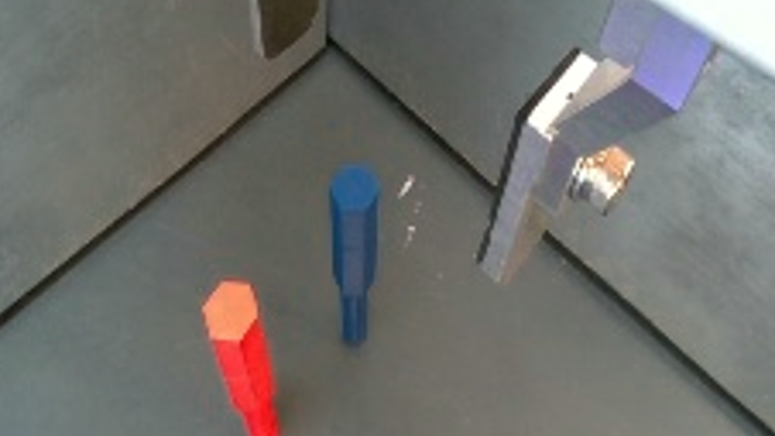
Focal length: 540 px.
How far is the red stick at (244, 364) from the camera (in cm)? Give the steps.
Physical size: about 2.2 cm
Opposite edges: (220, 371), (270, 358)
Size in the image = sqrt((270 - 220)^2 + (371 - 358)^2) = 52 px
Depth = focal length * physical size / size in the image = 540 * 2.2 / 52 = 22.8 cm
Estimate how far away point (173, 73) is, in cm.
37.1
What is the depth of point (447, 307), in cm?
33.3
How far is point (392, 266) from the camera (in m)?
0.348
